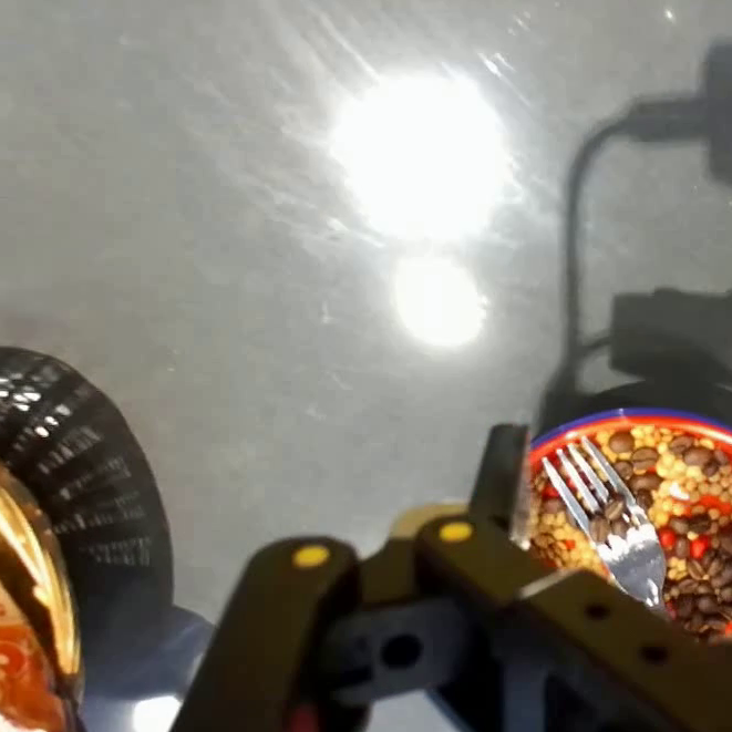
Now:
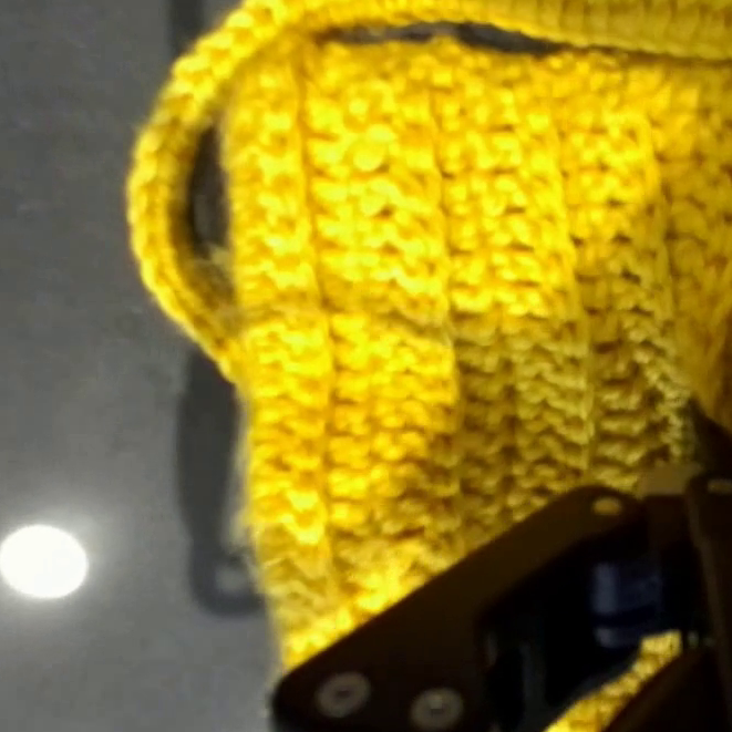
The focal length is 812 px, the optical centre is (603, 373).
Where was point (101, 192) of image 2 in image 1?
out of view
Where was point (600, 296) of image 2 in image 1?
out of view
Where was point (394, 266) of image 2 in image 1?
out of view
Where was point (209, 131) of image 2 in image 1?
out of view
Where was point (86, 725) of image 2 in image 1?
out of view
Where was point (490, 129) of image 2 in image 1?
out of view
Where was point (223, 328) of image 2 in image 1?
out of view
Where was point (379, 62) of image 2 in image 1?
out of view
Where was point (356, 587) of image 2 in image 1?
out of view
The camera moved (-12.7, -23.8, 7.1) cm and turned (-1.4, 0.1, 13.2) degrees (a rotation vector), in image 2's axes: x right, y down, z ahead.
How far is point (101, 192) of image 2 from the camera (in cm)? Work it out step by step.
In image 1: out of view, so can't triangulate
Depth by eye: about 16.3 cm
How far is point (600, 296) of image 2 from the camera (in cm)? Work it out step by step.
In image 1: out of view, so can't triangulate
Depth by eye: about 14.4 cm
